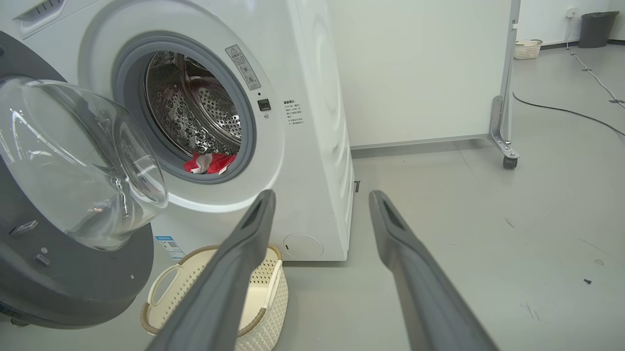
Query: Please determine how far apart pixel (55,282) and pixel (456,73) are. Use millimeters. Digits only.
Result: 1147
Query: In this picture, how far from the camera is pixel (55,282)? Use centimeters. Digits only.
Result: 24.3
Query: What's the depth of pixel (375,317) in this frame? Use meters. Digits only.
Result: 0.542
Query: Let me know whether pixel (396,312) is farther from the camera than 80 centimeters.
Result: no
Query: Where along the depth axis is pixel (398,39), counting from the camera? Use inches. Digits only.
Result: 32.7
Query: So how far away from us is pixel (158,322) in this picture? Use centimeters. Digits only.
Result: 49.4
